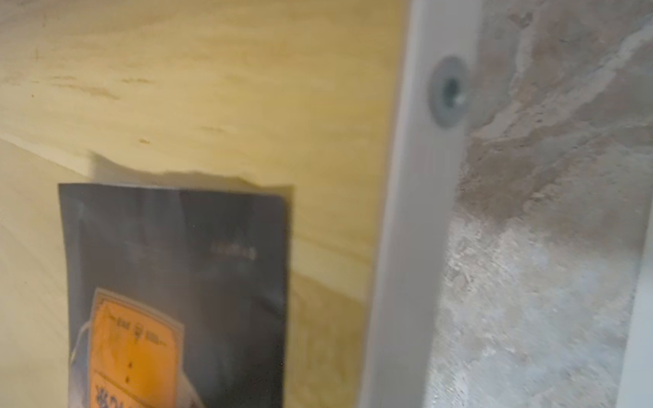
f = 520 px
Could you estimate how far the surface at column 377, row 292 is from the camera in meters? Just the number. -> 0.062
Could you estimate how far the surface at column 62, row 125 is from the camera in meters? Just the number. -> 0.140
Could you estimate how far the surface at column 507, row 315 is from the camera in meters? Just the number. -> 0.226
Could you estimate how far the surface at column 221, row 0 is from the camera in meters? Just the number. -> 0.082
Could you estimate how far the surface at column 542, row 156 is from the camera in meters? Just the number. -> 0.214
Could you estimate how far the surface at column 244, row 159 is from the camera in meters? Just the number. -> 0.079
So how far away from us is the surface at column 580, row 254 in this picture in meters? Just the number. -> 0.206
